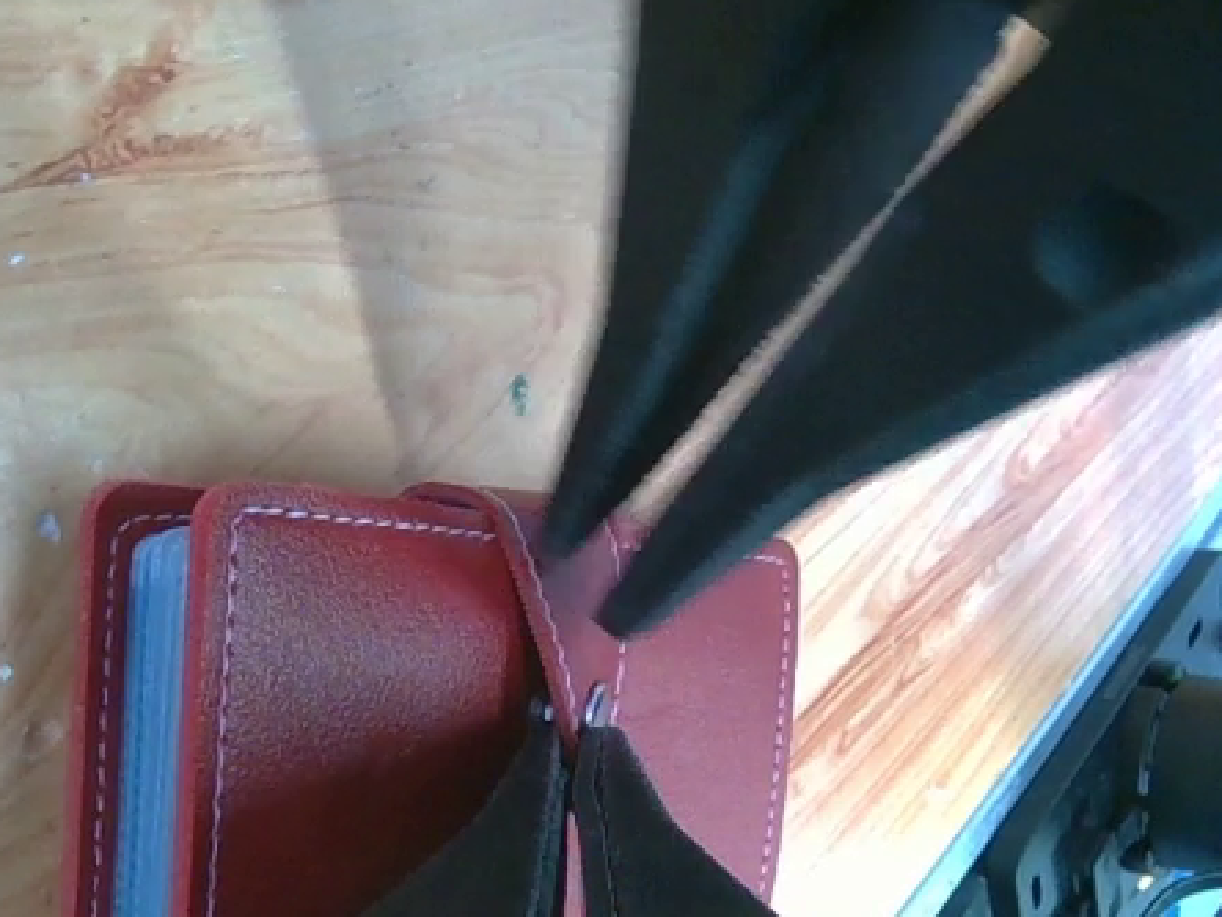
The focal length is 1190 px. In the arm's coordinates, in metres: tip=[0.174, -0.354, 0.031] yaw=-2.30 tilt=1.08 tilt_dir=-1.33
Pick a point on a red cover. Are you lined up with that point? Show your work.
Red cover: at (364, 673)
Where the gripper would land if lowered straight down: (426, 722)
Offset right in the picture: about -0.031 m
Offset up in the picture: about 0.012 m
Picture right, in the arm's axes = (cos(yaw), sin(yaw)) = (cos(-2.30), sin(-2.30)) = (-0.666, -0.746)
Picture up, in the arm's axes = (-sin(yaw), cos(yaw)) = (0.746, -0.666)
Move = offset right * picture right + offset up * picture up = -0.031 * (-0.666, -0.746) + 0.012 * (0.746, -0.666) = (0.030, 0.015) m
Goal = tip + move = (0.174, -0.354) + (0.030, 0.015) = (0.204, -0.339) m
Distance to move = sqrt(0.030^2 + 0.015^2) = 0.034 m
Lined up (within 0.02 m)? 0.034 >= 0.02, so no
